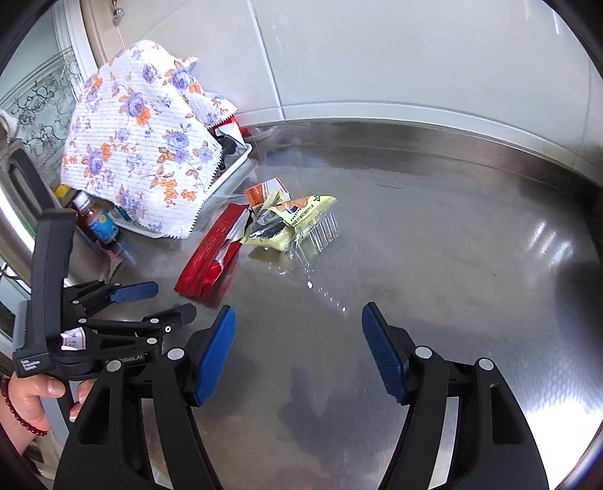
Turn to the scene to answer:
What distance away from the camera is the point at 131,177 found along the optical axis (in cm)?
29.2

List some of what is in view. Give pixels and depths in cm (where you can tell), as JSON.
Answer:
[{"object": "steel kettle", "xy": [15, 211]}, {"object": "red wrapper", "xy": [215, 256], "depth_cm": 24.3}, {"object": "tiled wall", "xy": [377, 57], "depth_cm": 24.2}, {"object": "yellow wrapper", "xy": [290, 222], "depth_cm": 22.0}, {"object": "clear plastic wrapper", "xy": [320, 230]}, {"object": "box", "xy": [264, 190]}]

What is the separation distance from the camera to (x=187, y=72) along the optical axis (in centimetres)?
29.5

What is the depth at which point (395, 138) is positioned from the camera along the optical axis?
332mm

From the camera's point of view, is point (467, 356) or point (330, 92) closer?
point (467, 356)

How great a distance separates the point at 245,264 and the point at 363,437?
0.206 metres

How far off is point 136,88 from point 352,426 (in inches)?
20.51

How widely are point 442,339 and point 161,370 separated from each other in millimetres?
190

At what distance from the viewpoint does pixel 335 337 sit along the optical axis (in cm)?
17.8

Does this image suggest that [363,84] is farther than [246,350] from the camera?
Yes

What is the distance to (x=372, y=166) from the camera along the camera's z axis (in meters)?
0.323

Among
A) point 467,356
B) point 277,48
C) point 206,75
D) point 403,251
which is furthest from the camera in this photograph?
point 206,75

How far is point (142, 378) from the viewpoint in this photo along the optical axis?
6.0cm

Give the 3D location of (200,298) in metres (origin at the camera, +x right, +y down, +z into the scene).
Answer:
(-0.109, 0.055, 0.232)

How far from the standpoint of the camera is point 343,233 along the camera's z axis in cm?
24.9

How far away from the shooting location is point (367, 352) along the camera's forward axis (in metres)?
0.164

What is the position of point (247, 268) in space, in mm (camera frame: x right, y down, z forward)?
(-58, 22, 246)

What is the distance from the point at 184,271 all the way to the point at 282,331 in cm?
14.0
